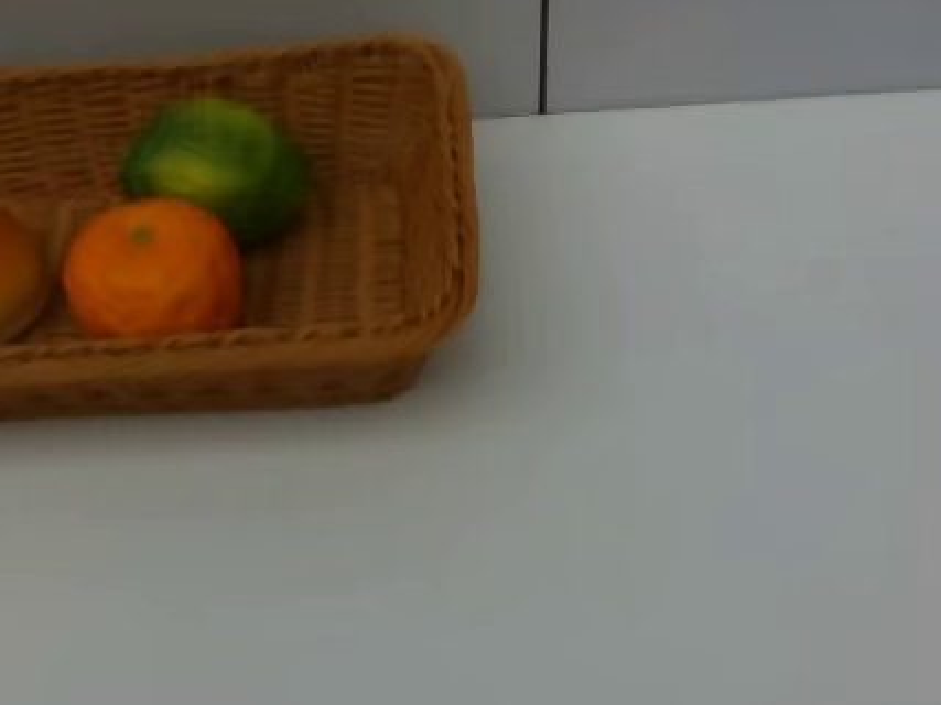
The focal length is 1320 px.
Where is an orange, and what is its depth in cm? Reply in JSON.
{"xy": [155, 265], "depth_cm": 53.2}
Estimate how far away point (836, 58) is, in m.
0.630
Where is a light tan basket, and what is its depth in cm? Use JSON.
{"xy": [355, 294], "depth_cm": 58.9}
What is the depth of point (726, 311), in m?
0.575
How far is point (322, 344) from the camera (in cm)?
48.8
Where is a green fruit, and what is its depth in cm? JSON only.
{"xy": [212, 155], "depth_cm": 57.1}
